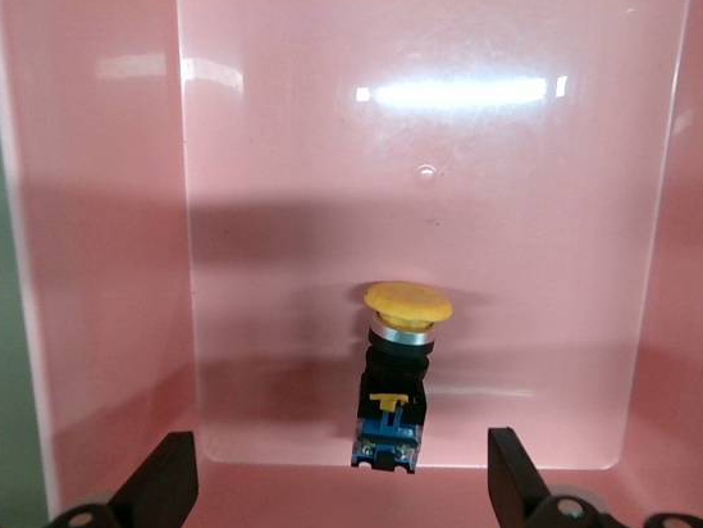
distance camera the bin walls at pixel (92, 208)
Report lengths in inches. 6.6 inches
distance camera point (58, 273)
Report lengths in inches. 6.0 inches
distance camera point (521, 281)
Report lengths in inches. 9.1 inches
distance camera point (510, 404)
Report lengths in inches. 9.7 inches
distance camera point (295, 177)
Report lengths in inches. 8.8 inches
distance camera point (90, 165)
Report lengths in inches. 6.5 inches
